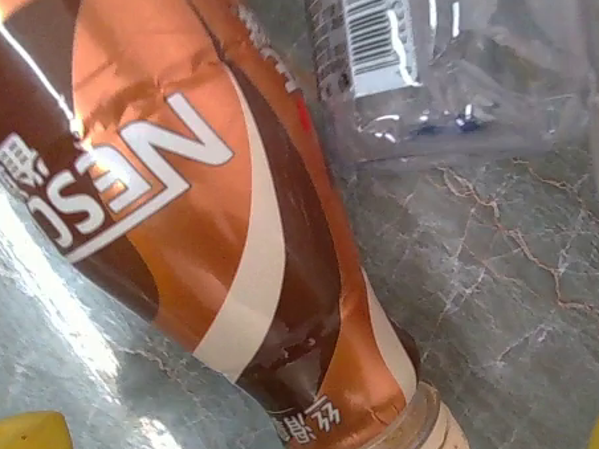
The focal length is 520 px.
Given the surface at (377, 27) and the surface at (476, 184), return the one farther from the camera. -> surface at (476, 184)
Need depth of the surface at (351, 334) from the camera. Report lengths in cm. Number only. -> 9.8
how much further is the surface at (582, 268) than the surface at (308, 278) from the cam
Report lengths in cm. Number only. -> 4.5
I'd like the distance from the camera to the surface at (318, 372). Report lengths in cm. Number only. -> 9.7
